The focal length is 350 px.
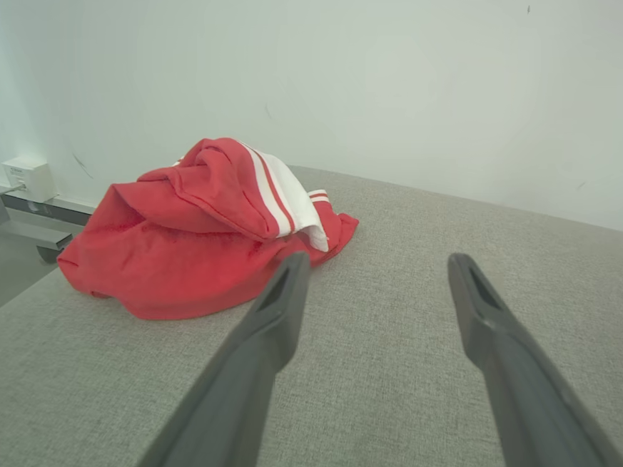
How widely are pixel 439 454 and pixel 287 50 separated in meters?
0.59

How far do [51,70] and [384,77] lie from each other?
67.0 centimetres

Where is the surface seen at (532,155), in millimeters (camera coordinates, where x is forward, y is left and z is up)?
(537, -368, 132)

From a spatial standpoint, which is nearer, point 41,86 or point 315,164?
point 315,164

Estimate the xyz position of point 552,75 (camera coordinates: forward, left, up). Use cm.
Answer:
(47.3, -36.3, 24.2)

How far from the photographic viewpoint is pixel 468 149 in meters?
0.57

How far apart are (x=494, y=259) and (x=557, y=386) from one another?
273 millimetres

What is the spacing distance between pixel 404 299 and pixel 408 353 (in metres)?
0.05

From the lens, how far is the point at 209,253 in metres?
0.23

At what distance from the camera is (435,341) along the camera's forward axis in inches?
9.04

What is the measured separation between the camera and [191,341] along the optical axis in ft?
0.78

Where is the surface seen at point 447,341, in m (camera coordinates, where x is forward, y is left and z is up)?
(0.228, -0.092, -0.074)

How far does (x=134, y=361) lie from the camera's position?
23.0cm

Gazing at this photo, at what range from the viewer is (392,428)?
0.19m

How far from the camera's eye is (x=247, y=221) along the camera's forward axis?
226 millimetres

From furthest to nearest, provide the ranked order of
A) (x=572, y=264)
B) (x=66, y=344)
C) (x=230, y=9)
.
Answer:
1. (x=230, y=9)
2. (x=572, y=264)
3. (x=66, y=344)

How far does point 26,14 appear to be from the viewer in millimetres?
704

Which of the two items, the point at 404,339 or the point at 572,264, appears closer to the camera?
the point at 404,339

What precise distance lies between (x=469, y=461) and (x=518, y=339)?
14.6 centimetres

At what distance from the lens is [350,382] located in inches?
8.28

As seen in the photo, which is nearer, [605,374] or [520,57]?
[605,374]

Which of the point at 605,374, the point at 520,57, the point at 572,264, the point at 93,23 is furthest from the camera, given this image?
the point at 93,23

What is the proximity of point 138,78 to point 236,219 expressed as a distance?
24.35 inches
